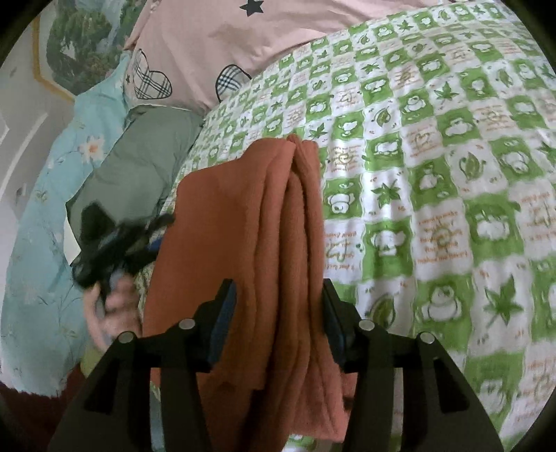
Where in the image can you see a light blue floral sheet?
[42,209]

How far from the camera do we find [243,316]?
10.8cm

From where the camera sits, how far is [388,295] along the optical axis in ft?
0.400

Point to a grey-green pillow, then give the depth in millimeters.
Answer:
(146, 167), 497 millimeters

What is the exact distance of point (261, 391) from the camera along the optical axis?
94mm

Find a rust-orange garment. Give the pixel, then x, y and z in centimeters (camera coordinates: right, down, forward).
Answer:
(278, 216), at (0.2, -0.8, 13.0)

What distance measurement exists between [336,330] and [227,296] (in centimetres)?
5.5

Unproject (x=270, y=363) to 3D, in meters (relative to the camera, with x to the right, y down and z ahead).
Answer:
(-0.002, 0.073, 0.100)

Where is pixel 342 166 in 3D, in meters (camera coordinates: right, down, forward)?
(0.066, -0.062, 0.197)

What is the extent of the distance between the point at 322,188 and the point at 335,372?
0.160 m

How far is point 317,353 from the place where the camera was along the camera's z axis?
100 millimetres

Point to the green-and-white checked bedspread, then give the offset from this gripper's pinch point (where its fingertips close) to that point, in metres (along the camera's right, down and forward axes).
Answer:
[434,167], offset (0.126, -0.086, 0.001)

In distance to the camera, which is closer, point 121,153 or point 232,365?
point 232,365

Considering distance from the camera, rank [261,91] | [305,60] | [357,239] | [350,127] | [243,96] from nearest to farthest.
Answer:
[357,239]
[350,127]
[305,60]
[261,91]
[243,96]

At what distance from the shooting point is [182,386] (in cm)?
4.7

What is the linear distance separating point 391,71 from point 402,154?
131 mm

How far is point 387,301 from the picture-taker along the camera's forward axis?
0.120 meters

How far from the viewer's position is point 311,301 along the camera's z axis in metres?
0.111

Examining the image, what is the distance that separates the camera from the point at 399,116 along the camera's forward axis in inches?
6.78

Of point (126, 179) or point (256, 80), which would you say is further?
point (126, 179)

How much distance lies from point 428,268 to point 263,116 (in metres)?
0.329
